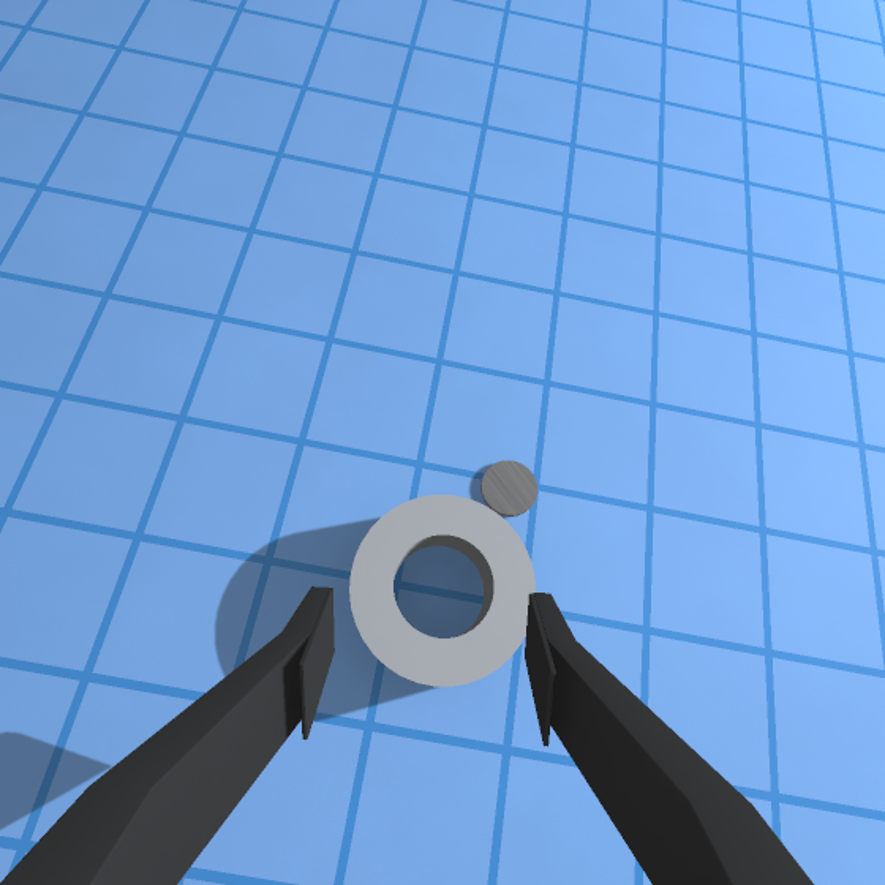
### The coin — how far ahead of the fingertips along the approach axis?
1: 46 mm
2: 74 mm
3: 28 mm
2

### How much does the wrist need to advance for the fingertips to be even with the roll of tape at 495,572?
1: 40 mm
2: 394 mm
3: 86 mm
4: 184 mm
1

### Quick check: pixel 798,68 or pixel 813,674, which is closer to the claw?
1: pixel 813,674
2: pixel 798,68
1

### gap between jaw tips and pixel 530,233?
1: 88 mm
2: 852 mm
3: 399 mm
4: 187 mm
4

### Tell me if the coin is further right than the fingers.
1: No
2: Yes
2

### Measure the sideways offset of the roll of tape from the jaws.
20 mm right

